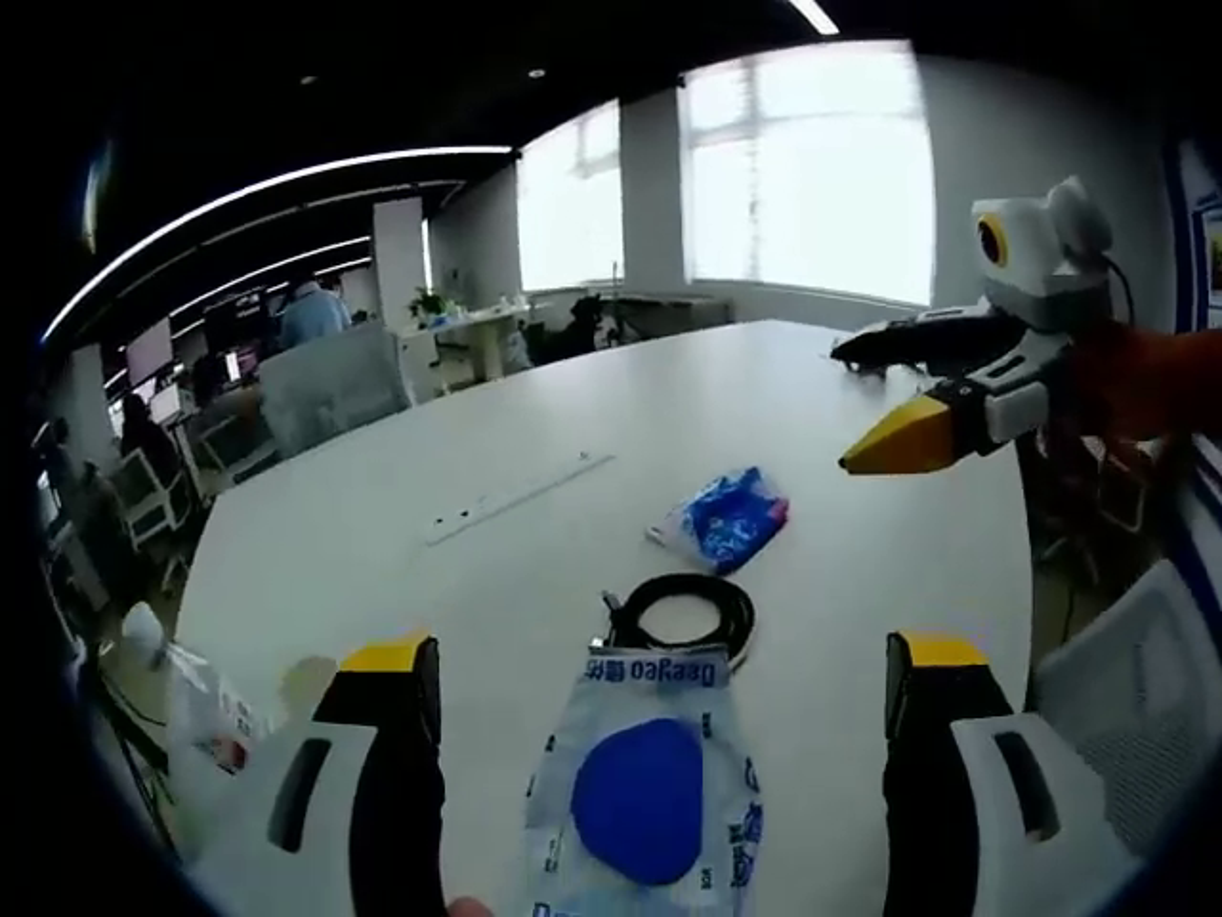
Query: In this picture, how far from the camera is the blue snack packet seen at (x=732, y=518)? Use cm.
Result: Estimated at 41.0 cm.
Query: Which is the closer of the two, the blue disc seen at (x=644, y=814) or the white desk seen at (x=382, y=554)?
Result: Pretty sure it's the blue disc.
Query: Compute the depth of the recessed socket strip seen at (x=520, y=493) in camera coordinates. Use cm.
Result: The depth is 49.8 cm.
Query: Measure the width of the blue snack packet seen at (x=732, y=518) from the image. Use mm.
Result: About 83 mm across.
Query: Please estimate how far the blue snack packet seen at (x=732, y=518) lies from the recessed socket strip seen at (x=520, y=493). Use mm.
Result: Close to 266 mm.
